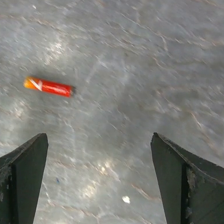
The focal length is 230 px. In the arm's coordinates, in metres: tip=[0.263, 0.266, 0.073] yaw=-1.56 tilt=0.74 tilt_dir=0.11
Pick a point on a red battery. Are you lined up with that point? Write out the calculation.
Red battery: pixel (48, 86)
Going straight down, the gripper lands at: (104, 121)
Error right in the picture ≈ -0.049 m
Error up in the picture ≈ 0.033 m
Picture right, in the arm's axes = (cos(yaw), sin(yaw)) = (cos(-1.56), sin(-1.56)) = (0.011, -1.000)
Picture up, in the arm's axes = (-sin(yaw), cos(yaw)) = (1.000, 0.011)
Move = error right × picture right + error up × picture up = -0.049 × (0.011, -1.000) + 0.033 × (1.000, 0.011) = (0.032, 0.049) m
Goal = tip + move = (0.263, 0.266) + (0.032, 0.049) = (0.295, 0.315) m
Distance to move = √(0.032² + 0.049²) = 0.059 m
Lined up (within 0.02 m)? 0.059 ≥ 0.02, so no
